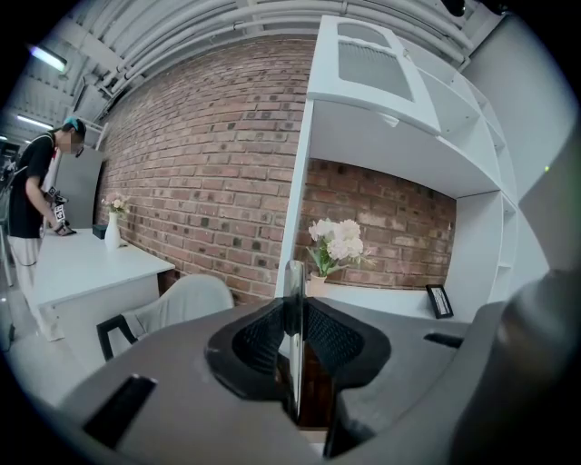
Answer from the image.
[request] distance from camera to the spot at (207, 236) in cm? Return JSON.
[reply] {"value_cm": 55.1}
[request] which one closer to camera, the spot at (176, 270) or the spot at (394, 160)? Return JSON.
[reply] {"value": "spot at (394, 160)"}
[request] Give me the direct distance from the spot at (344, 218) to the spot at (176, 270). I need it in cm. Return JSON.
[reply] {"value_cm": 84.0}
